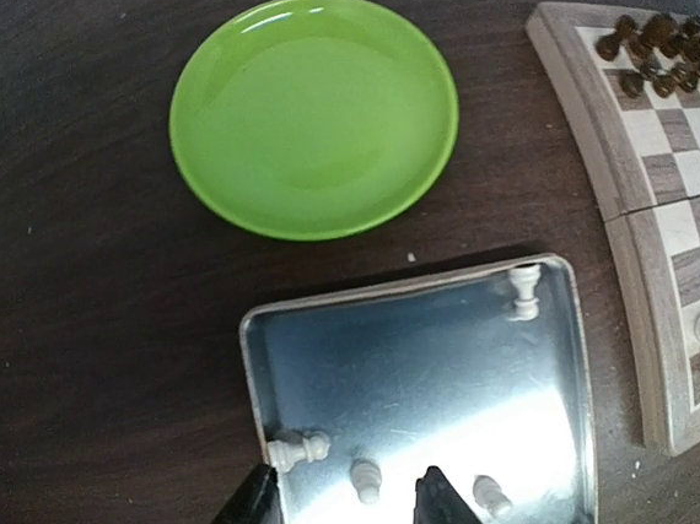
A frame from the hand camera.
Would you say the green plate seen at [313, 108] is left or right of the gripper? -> Left.
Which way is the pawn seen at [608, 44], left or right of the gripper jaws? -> Right.
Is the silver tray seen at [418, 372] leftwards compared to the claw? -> Nope.
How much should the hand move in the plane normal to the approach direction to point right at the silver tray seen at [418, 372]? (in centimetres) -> Right 3.5 cm / down 3.9 cm.
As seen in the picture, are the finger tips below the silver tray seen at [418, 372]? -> Yep.
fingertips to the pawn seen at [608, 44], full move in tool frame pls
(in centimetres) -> Right 15.7 cm / up 13.3 cm / forward 16.6 cm.
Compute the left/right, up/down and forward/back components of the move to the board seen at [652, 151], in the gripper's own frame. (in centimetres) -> Right 17.8 cm / up 7.2 cm / forward 13.9 cm.
